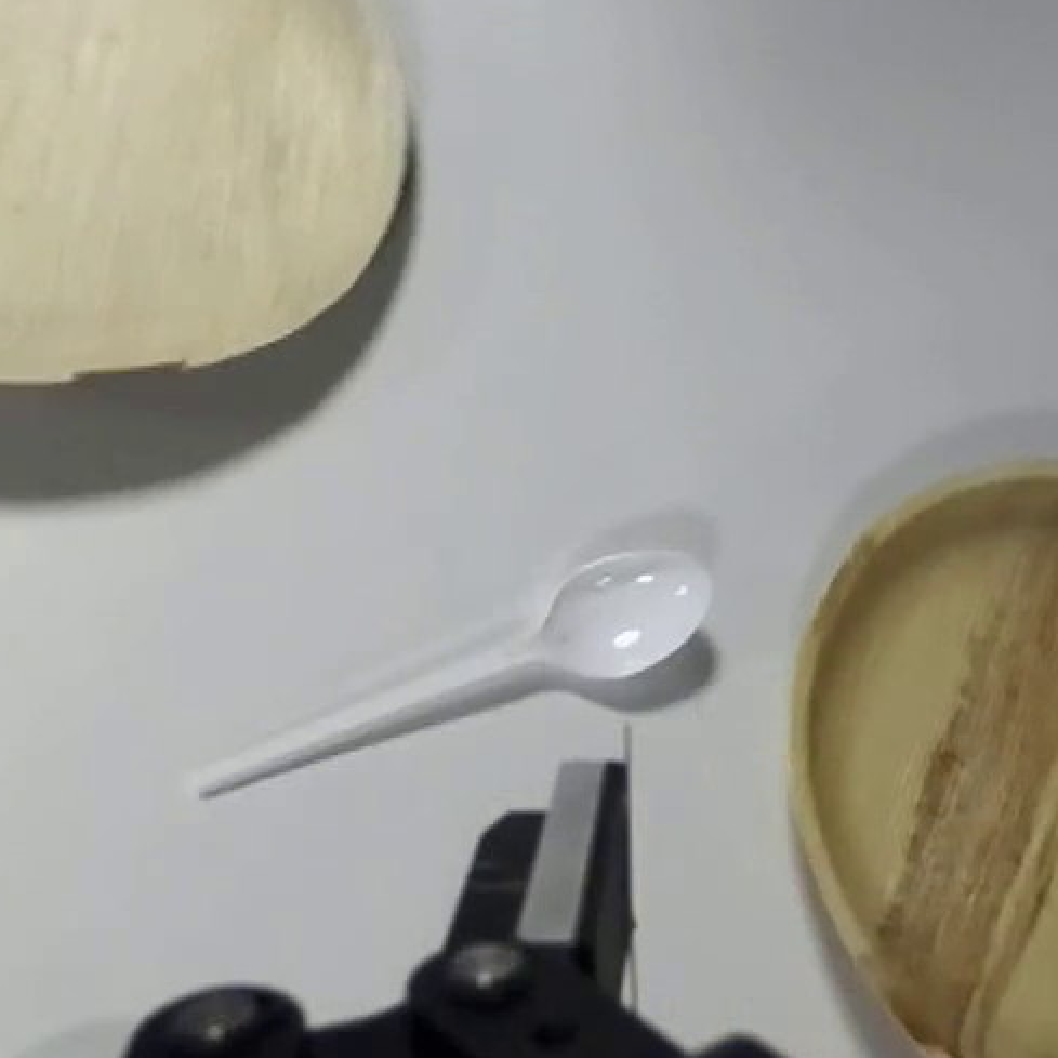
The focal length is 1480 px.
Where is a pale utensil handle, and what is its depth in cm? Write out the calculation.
Location: (468, 680)
Endpoints: (199, 796), (537, 651)
Span in the image = √((537 − 199)² + (796 − 651)²) = 368 px
Real span ≈ 10.5 cm
Distance from the camera = focal length × real span / span in the image = 1480 × 10.5 / 368 = 42.2 cm
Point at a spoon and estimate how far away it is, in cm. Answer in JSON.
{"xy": [624, 615], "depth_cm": 46.7}
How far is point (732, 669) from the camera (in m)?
0.481
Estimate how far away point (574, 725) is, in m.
0.452
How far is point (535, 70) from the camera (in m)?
0.533
